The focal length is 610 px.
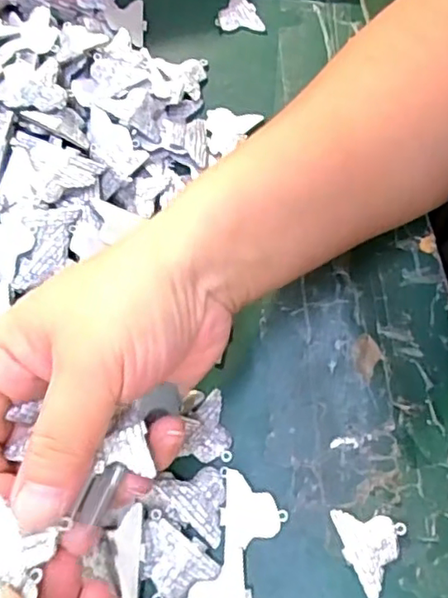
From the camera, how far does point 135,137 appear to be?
0.329m

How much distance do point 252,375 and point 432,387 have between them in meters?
0.085

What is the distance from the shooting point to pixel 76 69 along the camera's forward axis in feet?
1.107

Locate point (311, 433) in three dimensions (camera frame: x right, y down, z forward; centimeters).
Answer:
(4.0, 6.0, 28.3)

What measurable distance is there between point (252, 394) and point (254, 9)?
235 millimetres

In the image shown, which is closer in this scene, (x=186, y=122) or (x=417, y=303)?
(x=417, y=303)

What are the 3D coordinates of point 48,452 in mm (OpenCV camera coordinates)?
(-55, 48, 212)

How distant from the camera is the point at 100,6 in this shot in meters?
0.375

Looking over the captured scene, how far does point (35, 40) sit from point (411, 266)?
0.785 feet

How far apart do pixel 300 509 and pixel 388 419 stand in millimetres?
54

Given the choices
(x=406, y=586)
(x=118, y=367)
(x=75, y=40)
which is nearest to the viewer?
(x=118, y=367)

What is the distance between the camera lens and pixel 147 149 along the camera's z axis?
1.088 feet

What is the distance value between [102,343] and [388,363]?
140 mm

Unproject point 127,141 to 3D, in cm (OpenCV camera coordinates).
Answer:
(-5.0, -8.4, 32.7)

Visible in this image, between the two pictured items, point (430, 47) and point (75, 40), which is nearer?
point (430, 47)

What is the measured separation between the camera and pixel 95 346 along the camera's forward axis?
0.213 metres

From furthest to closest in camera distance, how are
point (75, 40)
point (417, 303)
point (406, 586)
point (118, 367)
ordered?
point (75, 40)
point (417, 303)
point (406, 586)
point (118, 367)

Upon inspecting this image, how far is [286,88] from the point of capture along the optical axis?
35.1 cm

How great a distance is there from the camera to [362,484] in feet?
0.896

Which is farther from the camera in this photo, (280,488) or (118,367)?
(280,488)

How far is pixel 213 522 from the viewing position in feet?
0.899

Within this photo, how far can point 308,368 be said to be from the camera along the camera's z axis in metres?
0.293

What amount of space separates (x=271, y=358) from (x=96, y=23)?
0.223 m
